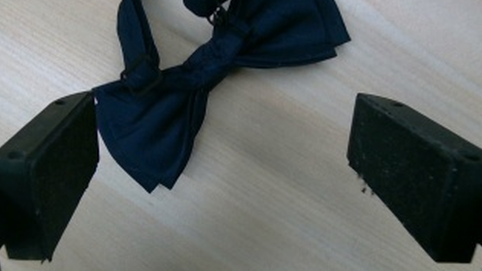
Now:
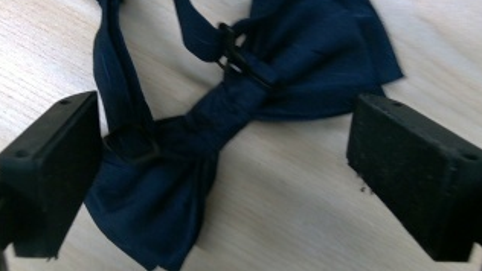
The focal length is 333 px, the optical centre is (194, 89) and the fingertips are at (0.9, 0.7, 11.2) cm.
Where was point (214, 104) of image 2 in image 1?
[205, 51]
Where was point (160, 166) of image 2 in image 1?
[163, 100]
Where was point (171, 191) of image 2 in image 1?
[171, 118]
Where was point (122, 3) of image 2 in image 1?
out of view
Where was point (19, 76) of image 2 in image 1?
[58, 37]
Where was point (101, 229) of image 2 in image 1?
[113, 156]
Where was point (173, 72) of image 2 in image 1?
[176, 35]
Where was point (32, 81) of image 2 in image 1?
[68, 41]
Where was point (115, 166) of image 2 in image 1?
[125, 103]
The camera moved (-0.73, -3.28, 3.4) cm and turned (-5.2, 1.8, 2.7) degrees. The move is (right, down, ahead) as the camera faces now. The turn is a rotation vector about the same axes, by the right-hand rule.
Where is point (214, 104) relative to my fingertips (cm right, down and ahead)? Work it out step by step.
Match in image 1: (205, 51)
Lens distortion: small
With the camera's turn undone = (205, 51) rotated by (5.2, -1.8, -2.7) degrees = (192, 20)
Shift in y = 20 - 104 = -84 px
Pixels from centre = 20 - 89 = -69 px
Depth = (focal length * move down - pixels from centre * move ahead) / shift = (333 * (-3.28) - (-69) * 3.4) / (-84) = (-1092.24 - (-234.6)) / (-84) = -857.64 / (-84) = 10.2 cm
Right of the camera = (x - centre x) * depth / focal length = (214 - 194) * 10.2 / 333 = 0.6 cm
Down from the camera = (y - centre y) * depth / focal length = (104 - 89) * 10.2 / 333 = 0.5 cm
Offset = (right, down, depth) - fingertips = (0.6, 0.5, 10.2) - (0.9, 0.7, 11.2) = (-0.3, -0.2, -1.0) cm
Is that point where the fingertips would close? yes
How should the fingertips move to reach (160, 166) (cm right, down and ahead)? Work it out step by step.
Match in image 1: (163, 100)
Lens distortion: small
With the camera's turn undone = (163, 100) rotated by (5.2, -1.8, -2.7) degrees = (152, 71)
Shift in y = 71 - 166 = -95 px
Pixels from centre = 71 - 89 = -18 px
Depth = (focal length * move down - pixels from centre * move ahead) / shift = (333 * (-3.28) - (-18) * 3.4) / (-95) = (-1092.24 - (-61.2)) / (-95) = -1031.04 / (-95) = 10.9 cm
Right of the camera = (x - centre x) * depth / focal length = (160 - 194) * 10.9 / 333 = -1.1 cm
Down from the camera = (y - centre y) * depth / focal length = (166 - 89) * 10.9 / 333 = 2.5 cm
Offset = (right, down, depth) - fingertips = (-1.1, 2.5, 10.9) - (0.9, 0.7, 11.2) = (-2.0, 1.8, -0.3) cm
Is that point where the fingertips would close? maybe
